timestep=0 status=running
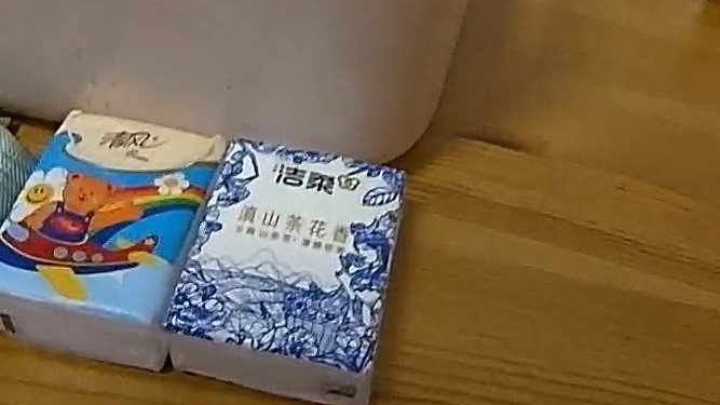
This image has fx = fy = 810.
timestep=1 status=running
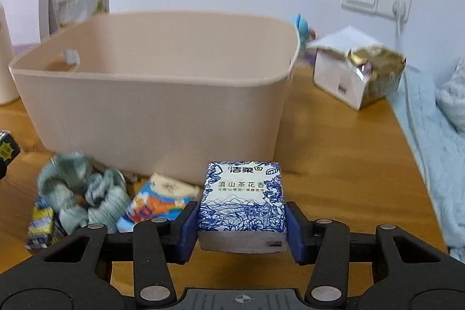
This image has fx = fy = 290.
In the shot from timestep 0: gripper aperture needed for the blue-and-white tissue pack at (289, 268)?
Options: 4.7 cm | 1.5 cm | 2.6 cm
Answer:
4.7 cm
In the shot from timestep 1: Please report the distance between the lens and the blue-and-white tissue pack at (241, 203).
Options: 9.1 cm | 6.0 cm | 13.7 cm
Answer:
13.7 cm
